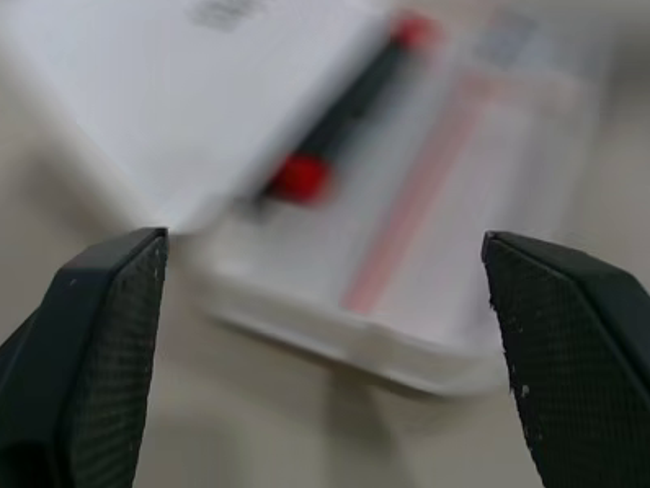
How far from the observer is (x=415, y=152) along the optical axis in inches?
8.54

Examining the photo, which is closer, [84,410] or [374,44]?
[84,410]

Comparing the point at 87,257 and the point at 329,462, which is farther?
the point at 329,462

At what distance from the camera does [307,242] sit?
0.186 m

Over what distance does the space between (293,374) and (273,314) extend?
0.016 metres

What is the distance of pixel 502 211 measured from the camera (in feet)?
0.648

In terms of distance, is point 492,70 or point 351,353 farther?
point 492,70

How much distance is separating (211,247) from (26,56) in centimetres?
6.5

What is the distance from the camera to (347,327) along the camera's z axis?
16.3 centimetres

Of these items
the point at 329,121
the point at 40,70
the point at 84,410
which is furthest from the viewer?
the point at 329,121

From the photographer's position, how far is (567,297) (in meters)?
0.077

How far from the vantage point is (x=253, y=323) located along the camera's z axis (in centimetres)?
16.4

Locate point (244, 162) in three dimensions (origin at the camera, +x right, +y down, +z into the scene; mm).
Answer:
(-23, -23, 181)

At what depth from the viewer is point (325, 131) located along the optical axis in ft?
0.689

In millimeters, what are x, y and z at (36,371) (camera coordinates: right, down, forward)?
(-28, 13, 63)

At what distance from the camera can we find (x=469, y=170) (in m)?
0.211

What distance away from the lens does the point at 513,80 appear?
246 mm

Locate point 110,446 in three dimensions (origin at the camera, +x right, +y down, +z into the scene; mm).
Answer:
(-24, 22, 71)

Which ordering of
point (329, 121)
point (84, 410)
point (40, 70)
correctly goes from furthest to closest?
point (329, 121) > point (40, 70) > point (84, 410)

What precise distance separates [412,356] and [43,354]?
0.106 metres

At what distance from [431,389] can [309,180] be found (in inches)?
3.01

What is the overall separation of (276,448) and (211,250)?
0.054 m
